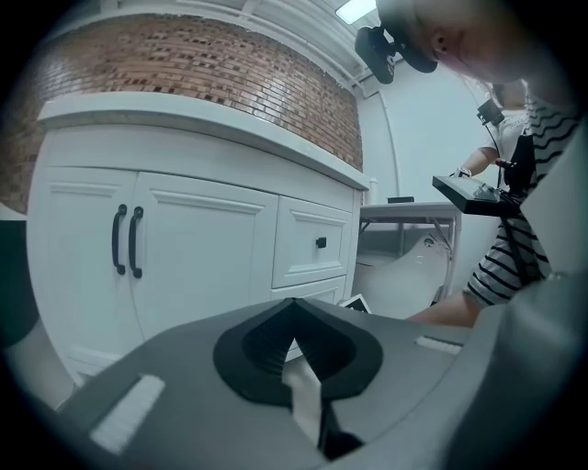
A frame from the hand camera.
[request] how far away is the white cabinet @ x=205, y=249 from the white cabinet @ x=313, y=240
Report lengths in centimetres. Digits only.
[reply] 26.3
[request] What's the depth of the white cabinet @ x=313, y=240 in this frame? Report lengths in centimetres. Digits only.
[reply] 37.8
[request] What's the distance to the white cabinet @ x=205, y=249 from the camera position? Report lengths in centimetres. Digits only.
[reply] 23.5
